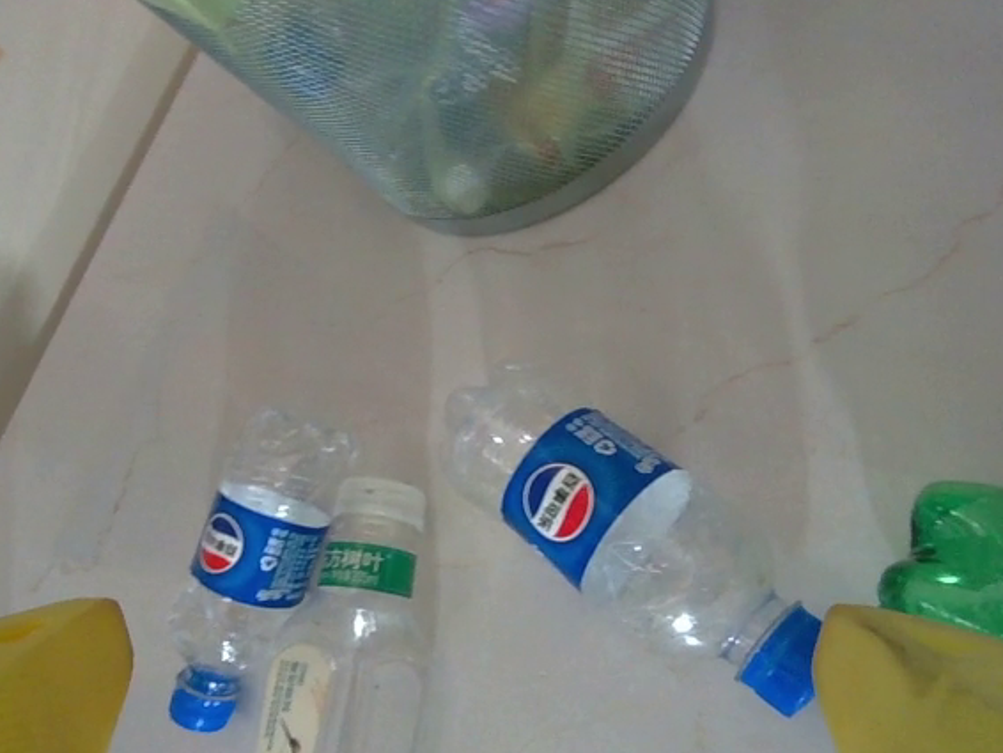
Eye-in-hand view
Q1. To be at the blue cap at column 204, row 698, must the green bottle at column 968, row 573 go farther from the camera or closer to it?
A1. farther

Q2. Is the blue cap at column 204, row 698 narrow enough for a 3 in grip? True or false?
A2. True

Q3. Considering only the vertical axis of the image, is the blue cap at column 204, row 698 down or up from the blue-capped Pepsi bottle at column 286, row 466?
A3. down

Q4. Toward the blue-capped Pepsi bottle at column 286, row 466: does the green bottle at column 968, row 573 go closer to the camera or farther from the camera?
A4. farther

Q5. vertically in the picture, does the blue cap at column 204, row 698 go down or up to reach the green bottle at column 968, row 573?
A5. up

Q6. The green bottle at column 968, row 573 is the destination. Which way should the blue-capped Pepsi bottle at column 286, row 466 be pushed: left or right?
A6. right

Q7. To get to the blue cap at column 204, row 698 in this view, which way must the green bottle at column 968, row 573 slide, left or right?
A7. left

